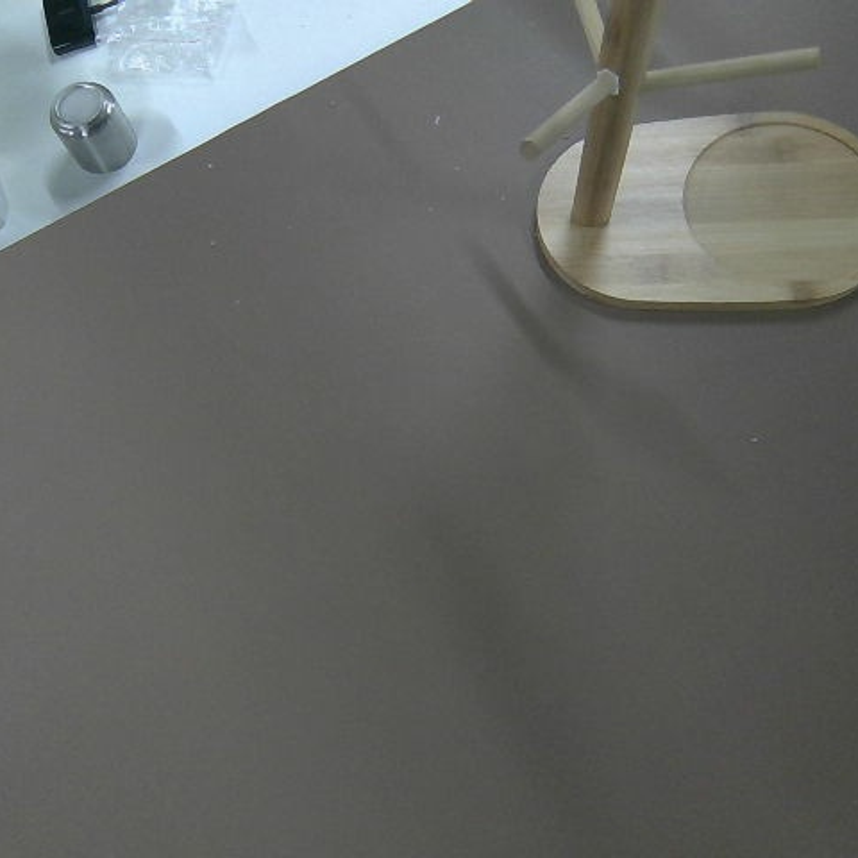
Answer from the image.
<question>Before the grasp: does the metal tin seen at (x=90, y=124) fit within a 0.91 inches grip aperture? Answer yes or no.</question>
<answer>no</answer>
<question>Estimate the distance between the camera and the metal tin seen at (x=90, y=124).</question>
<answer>26.4 inches</answer>
